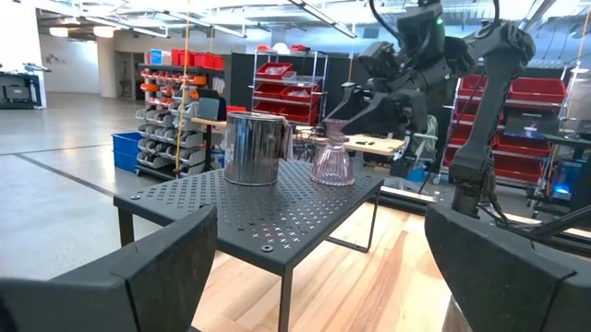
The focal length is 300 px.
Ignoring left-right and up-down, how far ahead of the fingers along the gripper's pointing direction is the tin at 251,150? around 276 millimeters
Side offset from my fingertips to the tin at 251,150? left 71 millimeters
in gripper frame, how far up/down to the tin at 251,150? down 55 millimeters
